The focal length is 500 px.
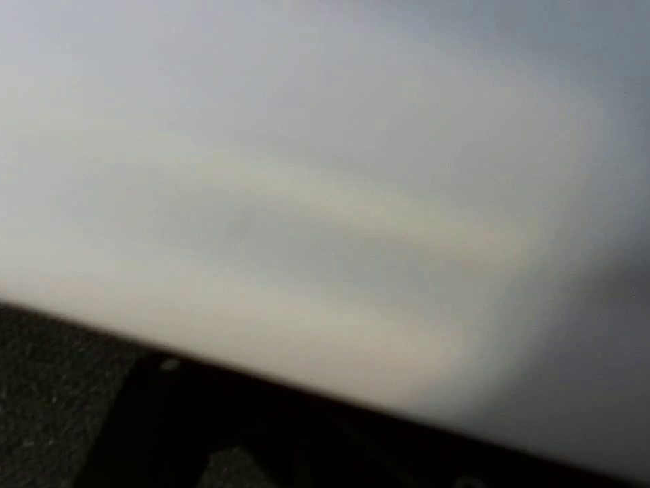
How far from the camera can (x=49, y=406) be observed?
0.596 feet

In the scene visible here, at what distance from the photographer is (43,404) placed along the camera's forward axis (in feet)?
0.597

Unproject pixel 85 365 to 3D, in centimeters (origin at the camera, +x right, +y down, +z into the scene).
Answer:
(-8.6, 4.4, 18.3)

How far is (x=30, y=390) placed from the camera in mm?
183

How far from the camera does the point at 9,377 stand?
0.184m

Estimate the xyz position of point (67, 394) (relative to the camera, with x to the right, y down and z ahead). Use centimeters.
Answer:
(-9.2, 5.4, 18.2)

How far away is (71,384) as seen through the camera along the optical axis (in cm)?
18.2

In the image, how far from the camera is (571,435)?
8.6 centimetres

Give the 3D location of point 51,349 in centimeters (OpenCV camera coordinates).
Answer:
(-9.8, 3.8, 18.3)

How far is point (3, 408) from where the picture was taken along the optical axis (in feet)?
0.599

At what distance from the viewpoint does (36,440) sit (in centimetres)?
18.0

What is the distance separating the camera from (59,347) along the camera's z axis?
0.600 ft
